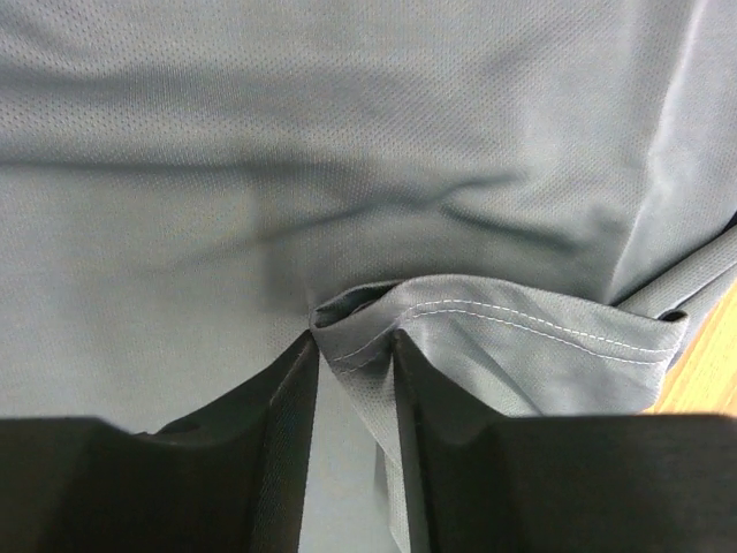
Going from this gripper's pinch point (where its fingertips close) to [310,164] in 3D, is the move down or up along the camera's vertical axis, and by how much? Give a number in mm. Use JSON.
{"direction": "up", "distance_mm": 55}

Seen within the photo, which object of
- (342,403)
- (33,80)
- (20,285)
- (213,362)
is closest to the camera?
(33,80)

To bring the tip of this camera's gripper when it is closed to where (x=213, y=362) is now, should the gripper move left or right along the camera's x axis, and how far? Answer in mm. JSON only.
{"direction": "left", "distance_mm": 51}

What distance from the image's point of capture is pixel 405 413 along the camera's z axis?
8.1 centimetres

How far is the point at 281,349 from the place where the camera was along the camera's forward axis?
0.167m

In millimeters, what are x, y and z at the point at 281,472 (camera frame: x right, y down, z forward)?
(-17, 36, 83)

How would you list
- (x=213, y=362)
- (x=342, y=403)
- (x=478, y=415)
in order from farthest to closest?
(x=342, y=403) > (x=213, y=362) > (x=478, y=415)

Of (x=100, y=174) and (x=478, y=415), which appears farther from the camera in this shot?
(x=100, y=174)

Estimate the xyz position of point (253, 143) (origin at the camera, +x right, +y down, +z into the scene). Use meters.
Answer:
(-0.034, -0.039, 0.131)

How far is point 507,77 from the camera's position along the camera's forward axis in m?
0.140

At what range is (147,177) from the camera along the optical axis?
0.129m

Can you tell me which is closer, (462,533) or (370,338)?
(462,533)

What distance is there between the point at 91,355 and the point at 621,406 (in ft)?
0.650

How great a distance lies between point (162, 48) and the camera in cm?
11.6

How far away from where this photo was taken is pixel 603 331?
0.513ft

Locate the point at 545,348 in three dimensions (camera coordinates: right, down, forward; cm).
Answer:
(6.5, 2.6, 16.9)

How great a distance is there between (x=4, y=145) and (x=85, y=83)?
0.027 m

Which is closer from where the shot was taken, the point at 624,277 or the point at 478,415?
the point at 478,415

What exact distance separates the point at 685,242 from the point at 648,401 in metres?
0.069

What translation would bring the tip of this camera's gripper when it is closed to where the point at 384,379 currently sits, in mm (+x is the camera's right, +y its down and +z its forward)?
(10, 15, 8)

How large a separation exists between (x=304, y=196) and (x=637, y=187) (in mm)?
126

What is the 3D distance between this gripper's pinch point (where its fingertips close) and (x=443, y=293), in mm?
36

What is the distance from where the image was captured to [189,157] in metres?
0.129

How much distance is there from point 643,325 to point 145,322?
6.52 inches

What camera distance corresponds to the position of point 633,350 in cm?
15.8

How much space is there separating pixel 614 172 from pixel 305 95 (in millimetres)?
115

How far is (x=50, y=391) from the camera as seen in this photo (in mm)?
152
